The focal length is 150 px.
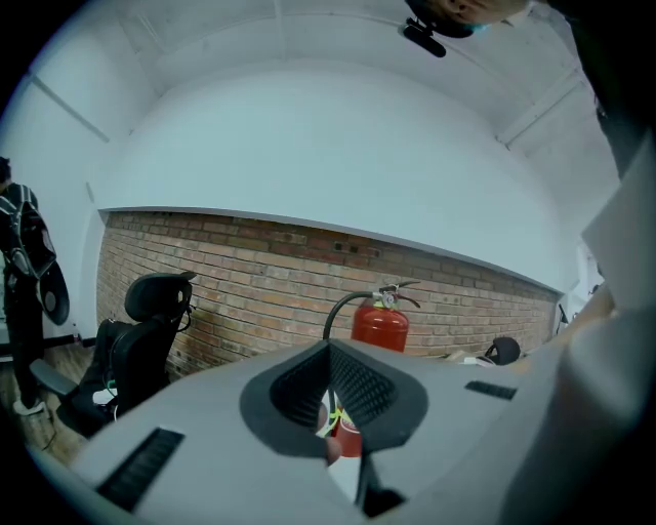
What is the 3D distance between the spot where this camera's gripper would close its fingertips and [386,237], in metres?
0.61

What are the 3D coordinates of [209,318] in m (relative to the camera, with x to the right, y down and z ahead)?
(-0.608, 0.284, 0.664)

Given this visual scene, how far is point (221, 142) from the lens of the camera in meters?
0.63

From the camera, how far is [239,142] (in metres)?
0.63

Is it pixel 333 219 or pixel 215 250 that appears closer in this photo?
pixel 333 219

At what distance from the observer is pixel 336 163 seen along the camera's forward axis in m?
0.63

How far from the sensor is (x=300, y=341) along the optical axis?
0.68 metres

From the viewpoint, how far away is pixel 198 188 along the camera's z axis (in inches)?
23.34

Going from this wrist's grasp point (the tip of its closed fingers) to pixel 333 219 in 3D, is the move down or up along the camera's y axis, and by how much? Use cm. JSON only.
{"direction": "up", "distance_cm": 22.7}

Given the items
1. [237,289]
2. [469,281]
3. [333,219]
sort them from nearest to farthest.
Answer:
[333,219], [237,289], [469,281]

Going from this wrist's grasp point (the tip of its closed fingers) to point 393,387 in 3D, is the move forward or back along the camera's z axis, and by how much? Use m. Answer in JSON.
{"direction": "back", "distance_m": 0.058}

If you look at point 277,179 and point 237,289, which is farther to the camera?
point 237,289

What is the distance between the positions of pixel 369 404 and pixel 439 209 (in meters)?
0.83

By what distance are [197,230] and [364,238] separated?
923mm

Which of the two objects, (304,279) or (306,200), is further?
(304,279)

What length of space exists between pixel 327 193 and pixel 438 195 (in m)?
0.55

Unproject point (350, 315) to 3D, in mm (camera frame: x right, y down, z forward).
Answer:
(107, 244, 705)

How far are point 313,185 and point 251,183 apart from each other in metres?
0.28

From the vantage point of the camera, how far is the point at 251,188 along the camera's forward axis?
0.60m

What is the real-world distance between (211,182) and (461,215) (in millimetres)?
1265

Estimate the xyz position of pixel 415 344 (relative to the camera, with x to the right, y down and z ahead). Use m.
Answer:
(0.467, 0.426, 0.702)

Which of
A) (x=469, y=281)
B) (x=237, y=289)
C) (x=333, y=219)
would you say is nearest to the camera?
(x=333, y=219)

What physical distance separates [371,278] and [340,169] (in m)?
0.52

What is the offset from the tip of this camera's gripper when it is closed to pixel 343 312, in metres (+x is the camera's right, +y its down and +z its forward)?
(0.070, 0.175, 0.596)

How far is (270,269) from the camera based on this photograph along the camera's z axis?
71.4 cm

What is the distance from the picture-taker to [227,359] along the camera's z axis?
643 millimetres

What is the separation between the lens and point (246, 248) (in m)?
0.72
